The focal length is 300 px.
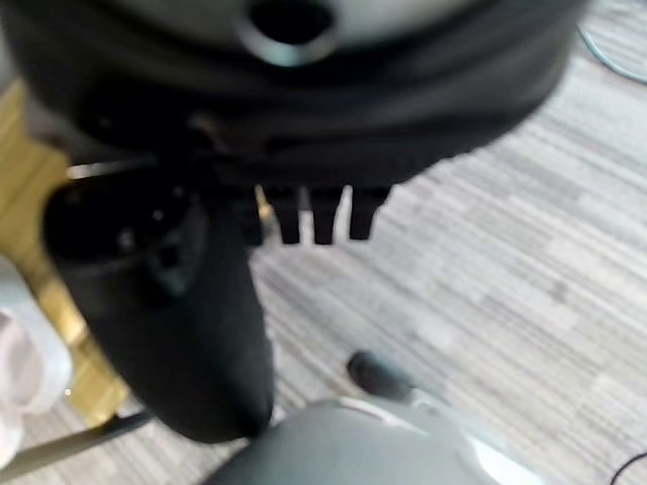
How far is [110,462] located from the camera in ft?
1.856

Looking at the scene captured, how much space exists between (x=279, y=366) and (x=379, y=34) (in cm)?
56.6

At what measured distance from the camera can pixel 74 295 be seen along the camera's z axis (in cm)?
4.8

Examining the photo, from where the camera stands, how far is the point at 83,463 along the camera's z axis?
574 mm

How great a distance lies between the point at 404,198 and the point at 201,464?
23.81 inches

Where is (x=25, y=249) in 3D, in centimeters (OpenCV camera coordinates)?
(-37.9, -0.4, 38.2)

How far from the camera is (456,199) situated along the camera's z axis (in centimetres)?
55.6

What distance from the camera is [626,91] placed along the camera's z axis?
21.51 inches

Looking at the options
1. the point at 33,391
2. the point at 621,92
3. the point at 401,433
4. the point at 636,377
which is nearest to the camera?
the point at 401,433

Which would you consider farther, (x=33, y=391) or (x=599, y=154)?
(x=599, y=154)

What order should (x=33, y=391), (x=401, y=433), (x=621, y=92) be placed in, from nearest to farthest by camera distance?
(x=401, y=433) < (x=33, y=391) < (x=621, y=92)

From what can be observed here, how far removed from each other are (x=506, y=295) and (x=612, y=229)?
0.668 feet

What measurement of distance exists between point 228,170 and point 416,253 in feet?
1.702

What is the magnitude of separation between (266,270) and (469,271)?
37.1cm

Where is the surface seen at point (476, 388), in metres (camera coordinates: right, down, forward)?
(0.241, 0.215, 0.481)

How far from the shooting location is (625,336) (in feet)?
1.511

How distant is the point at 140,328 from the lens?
0.163 ft

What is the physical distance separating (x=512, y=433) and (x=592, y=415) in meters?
0.119

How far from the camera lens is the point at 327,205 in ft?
0.395

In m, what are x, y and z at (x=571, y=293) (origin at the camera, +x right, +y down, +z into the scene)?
(0.398, 0.066, 0.488)

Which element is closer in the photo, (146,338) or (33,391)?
(146,338)

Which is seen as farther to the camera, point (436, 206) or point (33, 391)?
point (436, 206)

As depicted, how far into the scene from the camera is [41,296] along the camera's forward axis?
1.191 ft
